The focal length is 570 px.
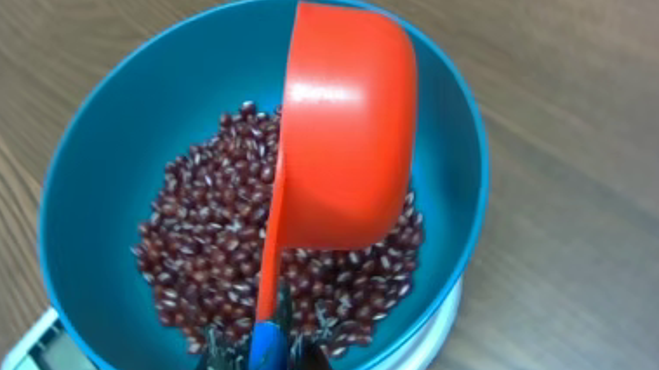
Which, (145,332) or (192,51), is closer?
(145,332)

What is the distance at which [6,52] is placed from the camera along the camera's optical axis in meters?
0.412

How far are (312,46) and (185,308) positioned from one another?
0.149 m

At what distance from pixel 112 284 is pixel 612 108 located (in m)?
0.265

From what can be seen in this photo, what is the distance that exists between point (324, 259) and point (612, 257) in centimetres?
13.8

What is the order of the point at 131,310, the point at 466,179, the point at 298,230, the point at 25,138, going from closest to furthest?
the point at 298,230 → the point at 466,179 → the point at 131,310 → the point at 25,138

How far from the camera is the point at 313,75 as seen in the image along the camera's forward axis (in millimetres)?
120

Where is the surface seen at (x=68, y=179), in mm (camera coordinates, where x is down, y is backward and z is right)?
(-2, -223, -107)

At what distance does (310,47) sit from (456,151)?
0.108 metres

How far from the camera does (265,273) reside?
0.099 m

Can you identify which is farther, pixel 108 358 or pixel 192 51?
pixel 192 51

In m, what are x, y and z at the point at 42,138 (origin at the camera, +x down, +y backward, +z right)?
(-0.031, -0.363, -0.193)

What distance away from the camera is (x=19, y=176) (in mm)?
351

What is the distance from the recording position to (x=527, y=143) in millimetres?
307

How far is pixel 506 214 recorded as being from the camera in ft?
0.950

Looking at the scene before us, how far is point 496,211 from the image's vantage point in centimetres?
29.2

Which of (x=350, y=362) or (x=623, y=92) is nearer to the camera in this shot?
(x=350, y=362)

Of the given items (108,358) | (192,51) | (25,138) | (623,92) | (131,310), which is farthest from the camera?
(25,138)

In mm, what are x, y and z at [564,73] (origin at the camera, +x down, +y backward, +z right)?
(-62, -324, 130)

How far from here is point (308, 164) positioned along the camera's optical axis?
0.120 meters

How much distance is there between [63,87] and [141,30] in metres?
0.069

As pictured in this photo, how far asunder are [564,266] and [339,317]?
0.116m

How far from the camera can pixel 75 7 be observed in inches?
16.66
